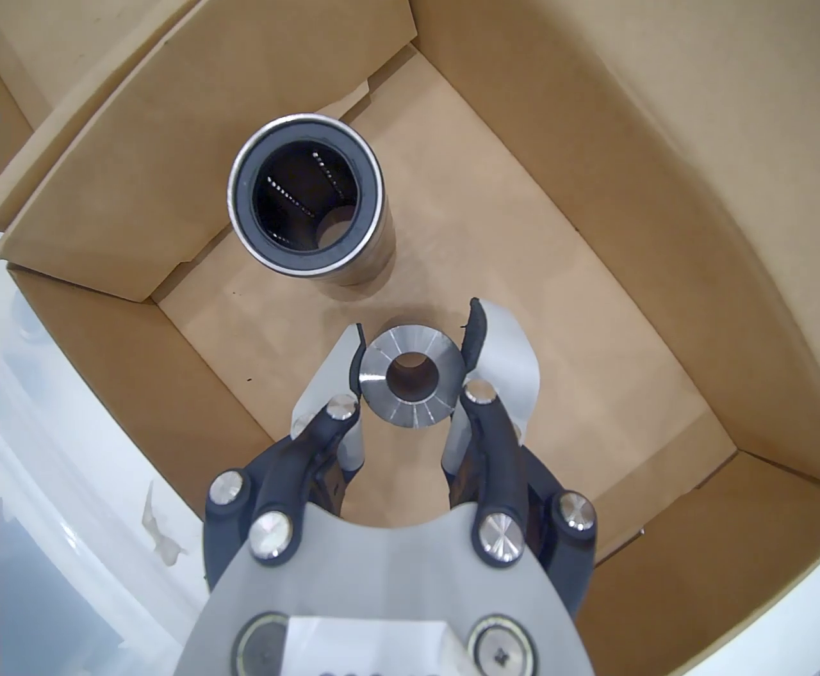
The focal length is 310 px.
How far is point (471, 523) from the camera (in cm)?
6.0
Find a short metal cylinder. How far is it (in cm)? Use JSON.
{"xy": [309, 210], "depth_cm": 13.9}
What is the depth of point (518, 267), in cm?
15.6
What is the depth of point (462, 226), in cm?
15.6
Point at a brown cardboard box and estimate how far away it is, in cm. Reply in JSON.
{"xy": [662, 306], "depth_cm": 13.5}
